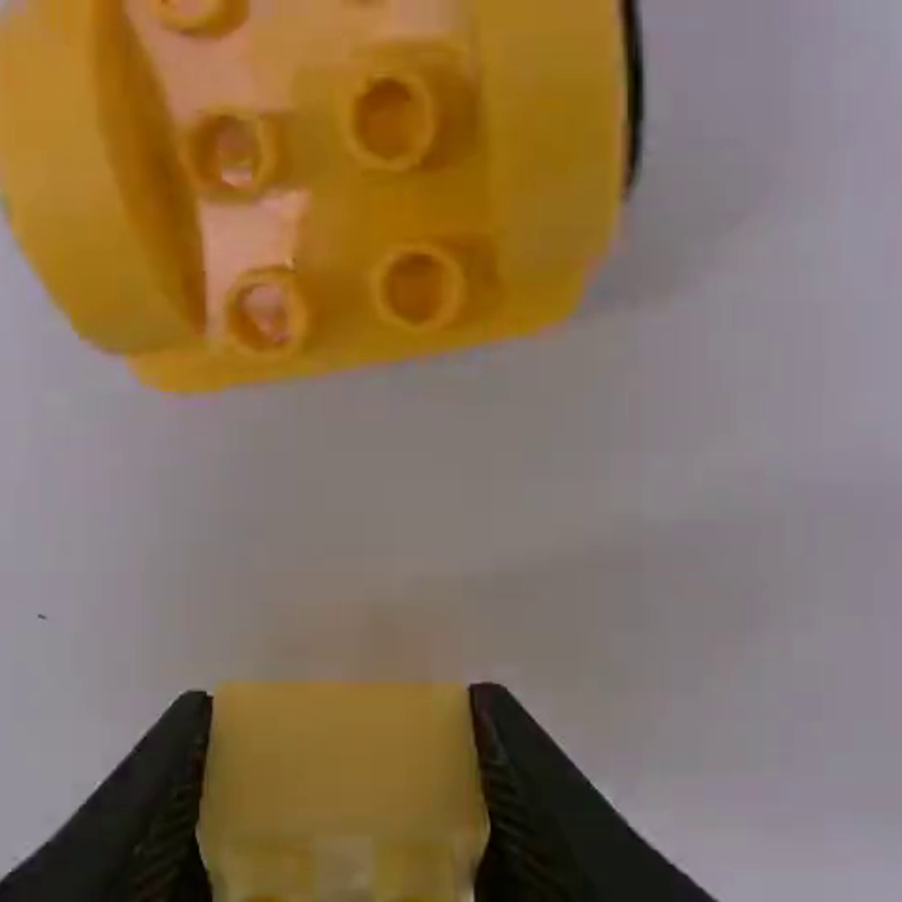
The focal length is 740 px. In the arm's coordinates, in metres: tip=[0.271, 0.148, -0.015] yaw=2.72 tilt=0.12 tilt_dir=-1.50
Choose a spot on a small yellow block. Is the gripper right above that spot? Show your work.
Small yellow block: at (342, 780)
Spot straight below the gripper: (349, 729)
Gap right in the image ~ 0.000 m
Gap up in the image ~ 0.005 m (as if seen from straight overhead; perspective puts the point's pixel below the landing spot)
Image right, in the arm's axes = (cos(yaw), sin(yaw)) = (cos(2.72), sin(2.72)) = (-0.912, 0.409)
Image up, in the arm's axes = (-sin(yaw), cos(yaw)) = (-0.409, -0.912)
Move = gap right * image right + gap up * image up = 0.000 * (-0.912, 0.409) + 0.005 * (-0.409, -0.912) = (-0.002, -0.005) m
Target = tip + move = (0.271, 0.148) + (-0.002, -0.005) = (0.269, 0.143) m
Distance to move = sqrt((-0.002)**2 + (-0.005)**2) = 0.005 m
Lined up (within 0.02 m)? 0.005 < 0.02, so yes
